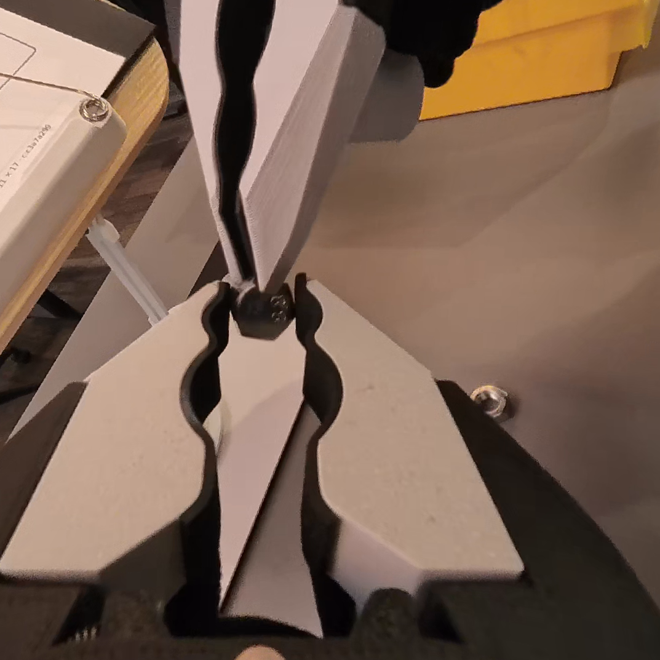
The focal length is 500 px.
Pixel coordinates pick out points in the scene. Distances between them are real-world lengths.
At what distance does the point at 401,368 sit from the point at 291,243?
43 mm

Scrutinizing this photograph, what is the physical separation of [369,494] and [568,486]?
17.3 centimetres

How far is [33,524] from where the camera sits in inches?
2.47

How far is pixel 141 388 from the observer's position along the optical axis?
88 millimetres

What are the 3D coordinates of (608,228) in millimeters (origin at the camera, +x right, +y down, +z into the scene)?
(137, -51, 274)

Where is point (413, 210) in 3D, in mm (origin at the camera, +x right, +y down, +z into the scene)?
(52, -79, 343)

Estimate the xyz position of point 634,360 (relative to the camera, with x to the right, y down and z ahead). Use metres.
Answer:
(0.127, 0.014, 0.233)

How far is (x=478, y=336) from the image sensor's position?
271 mm

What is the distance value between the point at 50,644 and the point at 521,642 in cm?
5.3

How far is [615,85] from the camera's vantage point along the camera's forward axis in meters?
0.326

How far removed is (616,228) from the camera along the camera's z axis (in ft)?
0.894

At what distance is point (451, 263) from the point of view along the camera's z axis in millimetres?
304

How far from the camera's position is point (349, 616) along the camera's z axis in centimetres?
22.0

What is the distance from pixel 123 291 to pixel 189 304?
378 mm

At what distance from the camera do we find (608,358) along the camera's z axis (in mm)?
239

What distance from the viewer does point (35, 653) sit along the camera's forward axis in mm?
50
